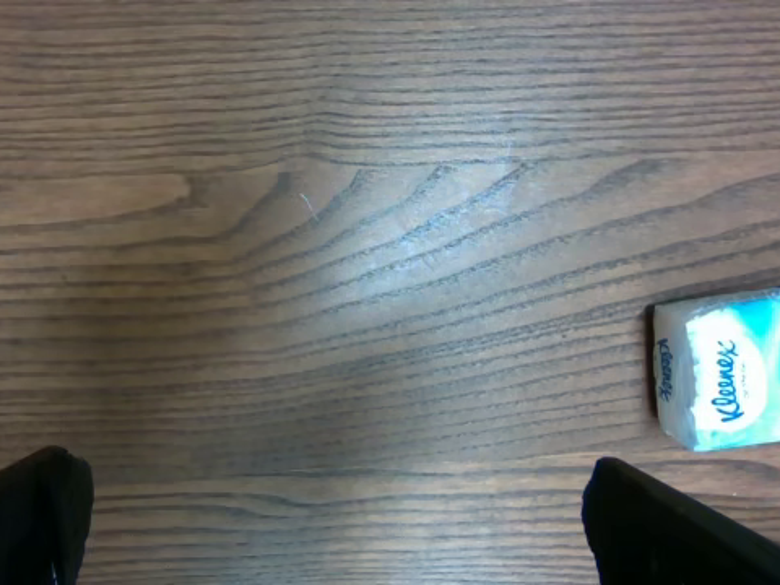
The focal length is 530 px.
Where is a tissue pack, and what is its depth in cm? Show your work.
Pixel: (754, 346)
Opposite edges: (746, 294), (763, 443)
Span in pixels = √((763 − 746)² + (443 − 294)²) = 150 px
Physical span ≈ 5.4 cm
Depth = focal length × physical span / span in pixels = 530 × 5.4 / 150 = 19.1 cm
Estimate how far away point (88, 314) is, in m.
0.208
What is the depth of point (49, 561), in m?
0.087
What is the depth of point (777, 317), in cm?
18.6
